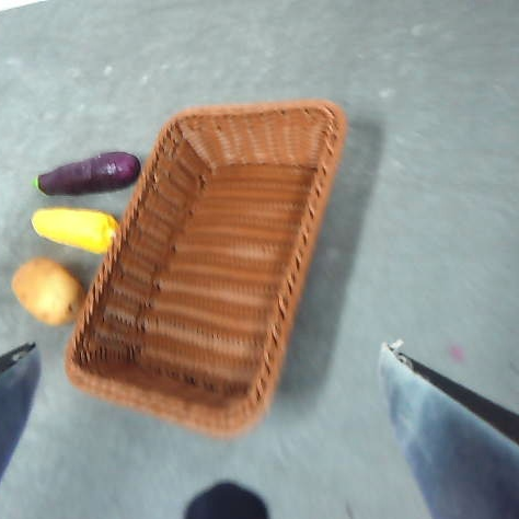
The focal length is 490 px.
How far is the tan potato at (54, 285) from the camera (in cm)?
48.2
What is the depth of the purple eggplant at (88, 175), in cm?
56.2
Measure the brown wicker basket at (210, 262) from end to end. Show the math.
Physical size ≈ 27.5 cm
Edge pixels: (155, 414), (258, 104)
Size in the image = √((258 − 155)² + (414 − 104)²) = 327 px
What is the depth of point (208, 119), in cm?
46.7
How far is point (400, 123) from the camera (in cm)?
46.7
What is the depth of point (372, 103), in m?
0.491
